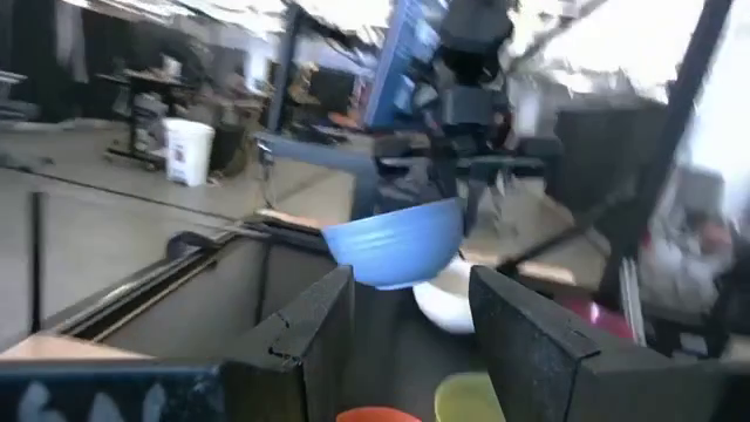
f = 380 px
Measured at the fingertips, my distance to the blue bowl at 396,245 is eighteen centimetres.
